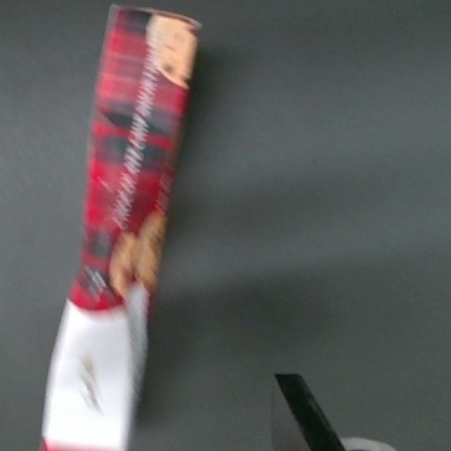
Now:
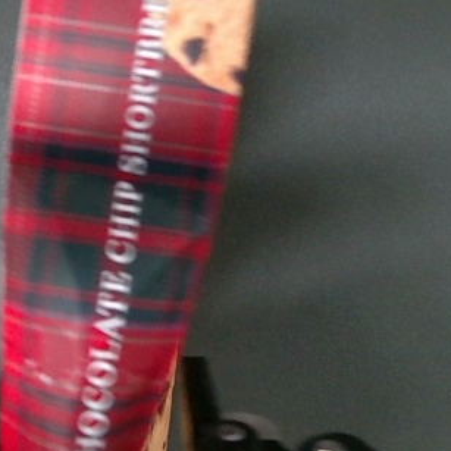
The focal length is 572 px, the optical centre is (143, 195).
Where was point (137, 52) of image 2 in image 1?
[145, 67]
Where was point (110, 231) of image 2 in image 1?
[131, 131]
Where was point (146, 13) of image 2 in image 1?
[148, 52]
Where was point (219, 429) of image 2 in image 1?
on the gripper
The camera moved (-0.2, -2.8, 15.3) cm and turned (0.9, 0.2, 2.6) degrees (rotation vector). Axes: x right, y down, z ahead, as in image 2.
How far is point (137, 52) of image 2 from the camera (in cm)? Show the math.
Same point in image 1: (145, 67)
Lens distortion: small
Corrected for the turn = (145, 67) rotated by (-0.9, -0.2, -2.6) degrees = (137, 76)
Disparity in y = 76 - 52 = 24 px
Pixels from centre = 76 - 195 = -119 px
Depth = (focal length * move down - pixels from centre * move ahead) / disparity = (572 * (-2.8) - (-119) * 15.3) / 24 = (-1601.6 - (-1820.7)) / 24 = 219.1 / 24 = 9.1 cm
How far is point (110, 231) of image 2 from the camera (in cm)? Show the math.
Same point in image 1: (131, 131)
Lens distortion: small
Corrected for the turn = (131, 131) rotated by (-0.9, -0.2, -2.6) degrees = (126, 141)
Disparity in y = 141 - 231 = -90 px
Pixels from centre = 141 - 195 = -54 px
Depth = (focal length * move down - pixels from centre * move ahead) / disparity = (572 * (-2.8) - (-54) * 15.3) / (-90) = (-1601.6 - (-826.2)) / (-90) = -775.4 / (-90) = 8.6 cm
